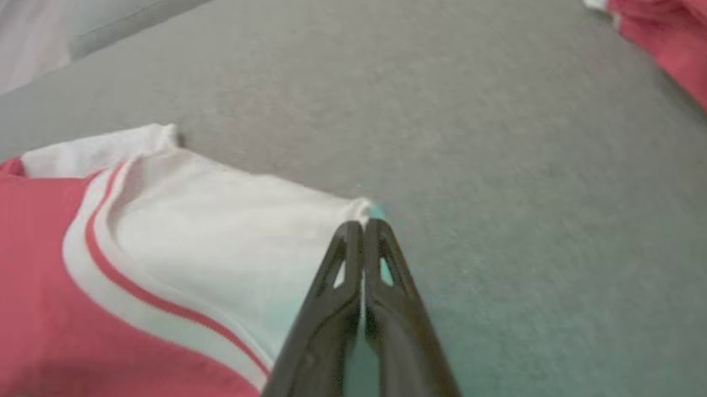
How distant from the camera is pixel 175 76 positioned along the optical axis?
11.51 inches

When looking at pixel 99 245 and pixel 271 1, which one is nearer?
pixel 99 245

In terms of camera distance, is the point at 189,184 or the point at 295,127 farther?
the point at 295,127

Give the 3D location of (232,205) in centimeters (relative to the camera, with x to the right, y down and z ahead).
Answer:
(-4.5, 0.3, 15.6)

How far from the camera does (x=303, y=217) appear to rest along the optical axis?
14.4 centimetres

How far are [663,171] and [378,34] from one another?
168 mm

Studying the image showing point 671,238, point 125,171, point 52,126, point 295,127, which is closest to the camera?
point 671,238

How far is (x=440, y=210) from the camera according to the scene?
17.9cm

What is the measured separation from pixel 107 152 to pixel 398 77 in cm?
16.2

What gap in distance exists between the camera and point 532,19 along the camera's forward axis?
0.743ft

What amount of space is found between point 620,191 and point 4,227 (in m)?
0.26

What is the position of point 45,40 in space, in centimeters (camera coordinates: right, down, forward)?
(-107.6, -55.4, 143.7)

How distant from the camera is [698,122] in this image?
0.17 meters

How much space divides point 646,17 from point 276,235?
0.628ft

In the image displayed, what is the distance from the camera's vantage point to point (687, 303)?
13.7 centimetres

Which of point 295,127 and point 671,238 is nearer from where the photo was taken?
point 671,238

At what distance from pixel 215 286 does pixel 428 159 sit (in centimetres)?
10.8

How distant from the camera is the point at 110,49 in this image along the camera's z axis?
0.37m

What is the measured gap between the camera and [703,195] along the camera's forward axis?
153 millimetres

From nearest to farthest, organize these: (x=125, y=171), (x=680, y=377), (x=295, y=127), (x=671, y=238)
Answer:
1. (x=680, y=377)
2. (x=671, y=238)
3. (x=125, y=171)
4. (x=295, y=127)

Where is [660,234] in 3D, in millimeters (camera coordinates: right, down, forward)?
(113, 13, 150)

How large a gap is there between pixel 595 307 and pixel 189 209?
0.500 feet

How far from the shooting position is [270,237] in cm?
14.1
